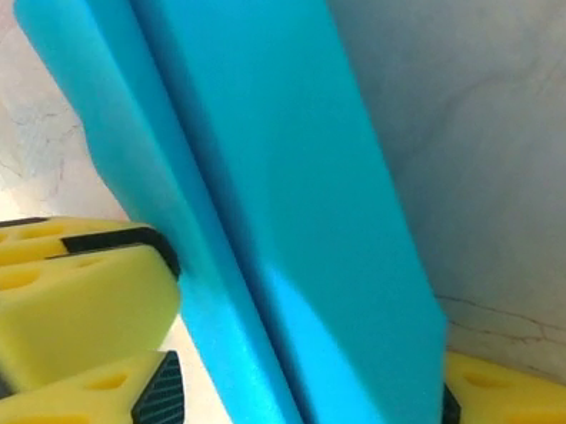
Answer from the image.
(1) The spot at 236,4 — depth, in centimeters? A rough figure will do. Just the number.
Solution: 8
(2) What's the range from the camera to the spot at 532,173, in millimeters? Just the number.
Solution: 67
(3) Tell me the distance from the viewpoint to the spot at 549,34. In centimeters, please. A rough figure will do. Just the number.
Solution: 6
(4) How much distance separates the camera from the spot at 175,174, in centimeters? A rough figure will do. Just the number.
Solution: 10
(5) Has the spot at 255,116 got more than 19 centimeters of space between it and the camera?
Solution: No.
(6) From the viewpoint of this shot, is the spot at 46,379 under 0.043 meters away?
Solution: No.
